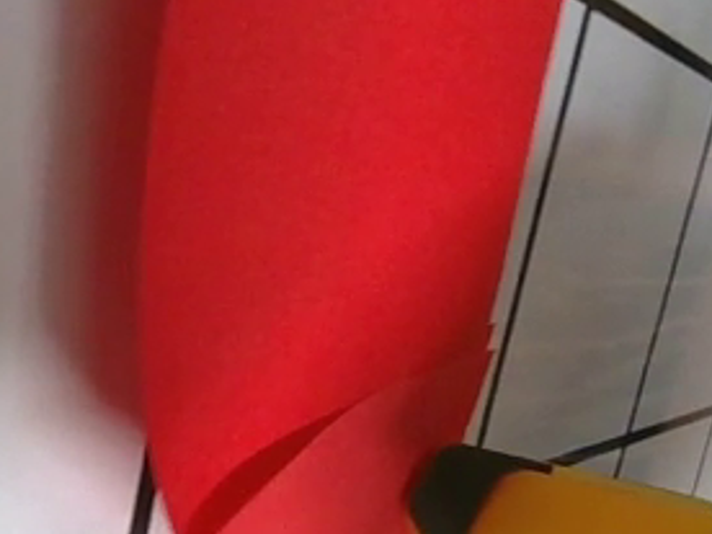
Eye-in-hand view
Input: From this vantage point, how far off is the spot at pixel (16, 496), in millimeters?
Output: I'd estimate 108mm.
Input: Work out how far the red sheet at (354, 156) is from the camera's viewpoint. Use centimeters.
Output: Approximately 13.8cm.
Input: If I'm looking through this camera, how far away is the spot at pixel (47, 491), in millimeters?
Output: It's 112mm away.
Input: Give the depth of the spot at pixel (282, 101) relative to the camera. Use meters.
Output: That's 0.121m.
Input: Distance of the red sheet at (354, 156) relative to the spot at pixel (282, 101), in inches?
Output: I get 0.8in.
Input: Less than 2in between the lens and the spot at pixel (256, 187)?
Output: no
